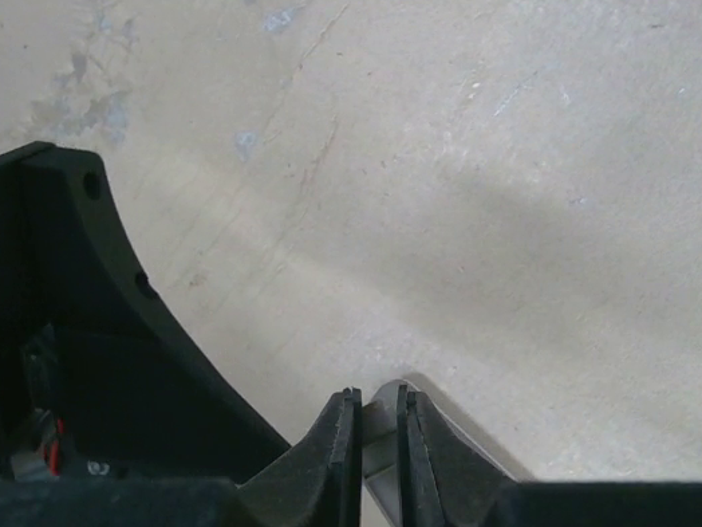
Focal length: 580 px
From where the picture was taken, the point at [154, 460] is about 186 mm away.
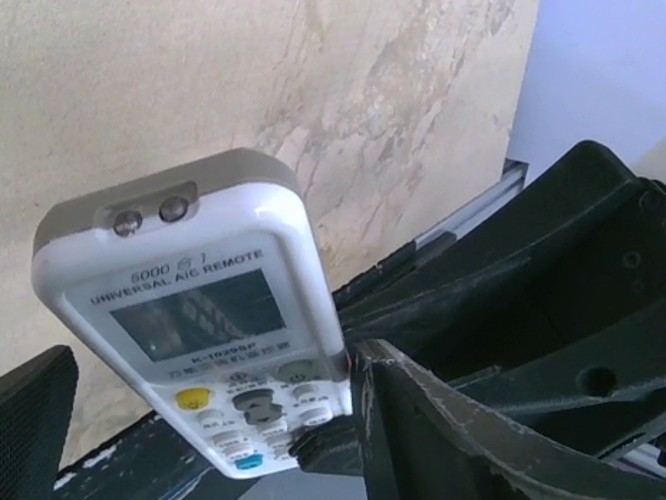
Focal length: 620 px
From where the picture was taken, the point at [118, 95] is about 240 mm away.
